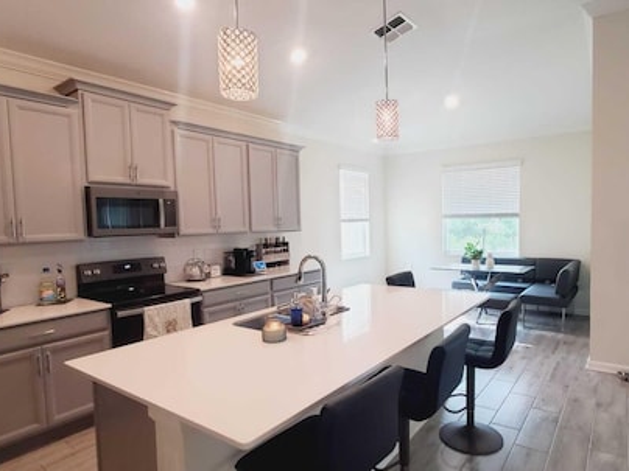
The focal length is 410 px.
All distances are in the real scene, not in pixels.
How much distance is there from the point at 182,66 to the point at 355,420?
11.2 feet

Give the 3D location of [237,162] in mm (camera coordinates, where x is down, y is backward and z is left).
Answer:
(-762, -4360, 778)

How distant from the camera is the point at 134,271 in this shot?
3.77 meters

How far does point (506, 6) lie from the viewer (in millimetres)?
3074

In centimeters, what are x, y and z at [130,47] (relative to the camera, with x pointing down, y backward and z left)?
(-146, -333, 141)

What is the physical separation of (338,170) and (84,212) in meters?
3.71

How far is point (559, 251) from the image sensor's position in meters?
5.46

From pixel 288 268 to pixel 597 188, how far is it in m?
3.34

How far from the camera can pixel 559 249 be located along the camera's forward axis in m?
5.46

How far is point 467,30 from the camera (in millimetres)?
3431

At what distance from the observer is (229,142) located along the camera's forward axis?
430 centimetres

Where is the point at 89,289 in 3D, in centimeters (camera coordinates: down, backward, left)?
(44, -349, 179)

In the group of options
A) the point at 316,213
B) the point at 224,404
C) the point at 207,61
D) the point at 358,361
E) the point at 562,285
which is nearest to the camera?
the point at 224,404

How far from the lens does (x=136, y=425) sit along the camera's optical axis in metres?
1.80

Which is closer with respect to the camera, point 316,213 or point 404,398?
point 404,398

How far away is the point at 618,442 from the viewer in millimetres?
2318

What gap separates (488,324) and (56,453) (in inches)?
174

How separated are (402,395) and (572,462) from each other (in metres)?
1.18

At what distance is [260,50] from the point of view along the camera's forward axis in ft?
11.7

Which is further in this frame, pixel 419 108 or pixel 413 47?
pixel 419 108

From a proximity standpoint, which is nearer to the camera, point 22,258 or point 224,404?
point 224,404

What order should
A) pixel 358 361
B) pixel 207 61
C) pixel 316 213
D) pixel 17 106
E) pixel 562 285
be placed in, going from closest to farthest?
pixel 358 361 → pixel 17 106 → pixel 207 61 → pixel 562 285 → pixel 316 213

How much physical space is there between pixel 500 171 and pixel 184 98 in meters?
4.48
